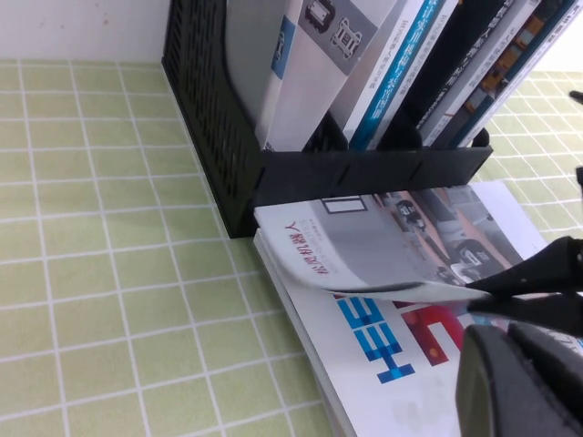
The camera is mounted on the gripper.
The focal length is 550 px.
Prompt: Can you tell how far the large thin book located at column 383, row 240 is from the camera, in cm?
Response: Approximately 49.6 centimeters.

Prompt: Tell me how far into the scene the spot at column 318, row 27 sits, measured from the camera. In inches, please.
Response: Approximately 14.6 inches.

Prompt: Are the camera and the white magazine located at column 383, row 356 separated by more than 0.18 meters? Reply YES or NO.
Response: YES.

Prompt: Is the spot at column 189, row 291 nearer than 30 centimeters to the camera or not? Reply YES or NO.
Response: NO.

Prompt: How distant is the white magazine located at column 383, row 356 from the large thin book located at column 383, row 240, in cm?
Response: Approximately 11.5 centimeters.

